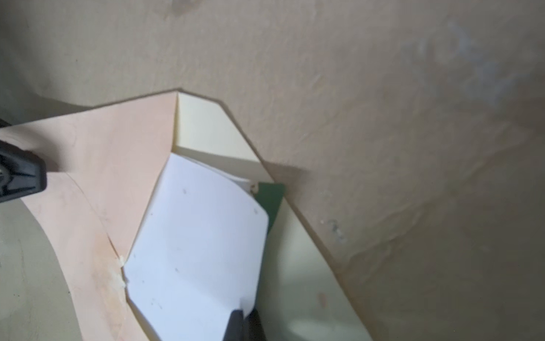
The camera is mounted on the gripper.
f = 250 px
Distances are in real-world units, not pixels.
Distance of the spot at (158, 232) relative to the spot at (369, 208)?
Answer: about 8.1 cm
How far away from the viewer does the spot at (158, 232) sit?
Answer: about 10.0 cm
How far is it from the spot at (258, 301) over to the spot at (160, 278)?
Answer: about 4.7 cm
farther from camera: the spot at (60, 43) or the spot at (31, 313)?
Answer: the spot at (31, 313)
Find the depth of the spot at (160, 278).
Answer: about 10.4 cm
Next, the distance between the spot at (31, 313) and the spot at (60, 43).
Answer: about 20.9 cm
